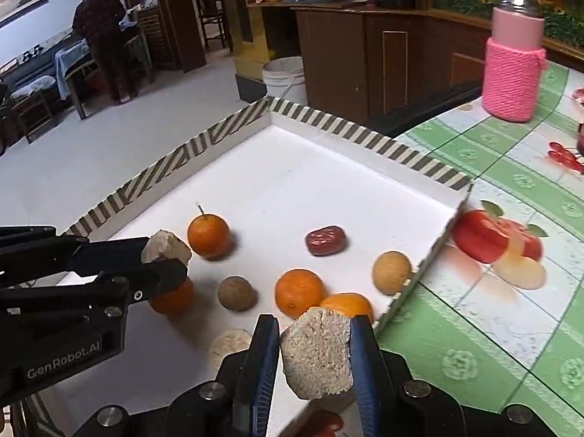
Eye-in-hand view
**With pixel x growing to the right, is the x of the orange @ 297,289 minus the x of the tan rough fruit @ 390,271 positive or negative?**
Negative.

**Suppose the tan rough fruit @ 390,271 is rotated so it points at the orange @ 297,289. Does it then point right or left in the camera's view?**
Left.

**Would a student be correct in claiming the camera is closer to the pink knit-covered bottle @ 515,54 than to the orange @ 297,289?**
No.

